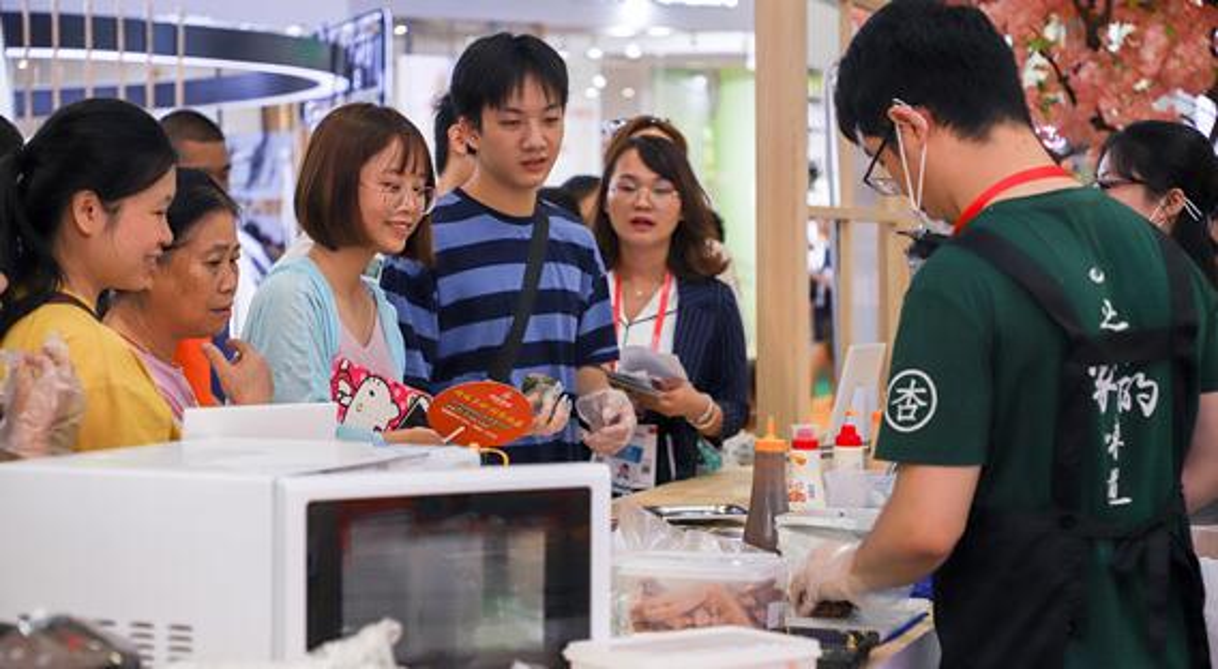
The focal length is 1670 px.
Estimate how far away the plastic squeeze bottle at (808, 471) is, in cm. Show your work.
Edges: (801, 423), (807, 509)
Real span: about 15.3 cm
Span in pixels = sqrt((807 - 801)^2 + (509 - 423)^2) = 86 px
Depth = focal length * real span / span in pixels = 1670 * 15.3 / 86 = 297.1 cm
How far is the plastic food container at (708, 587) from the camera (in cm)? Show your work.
Edges: (613, 592), (783, 592)
Real span: about 22.4 cm
Span in pixels = 783 - 613 = 170 px
Depth = focal length * real span / span in pixels = 1670 * 22.4 / 170 = 220.0 cm
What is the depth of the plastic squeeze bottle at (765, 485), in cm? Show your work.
Edges: (773, 420), (758, 548)
Real span: about 21.7 cm
Span in pixels = sqrt((773 - 758)^2 + (548 - 420)^2) = 129 px
Depth = focal length * real span / span in pixels = 1670 * 21.7 / 129 = 280.9 cm
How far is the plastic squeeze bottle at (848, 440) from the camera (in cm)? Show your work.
Edges: (850, 411), (848, 469)
Real span: about 10.6 cm
Span in pixels = sqrt((850 - 848)^2 + (469 - 411)^2) = 58 px
Depth = focal length * real span / span in pixels = 1670 * 10.6 / 58 = 305.2 cm
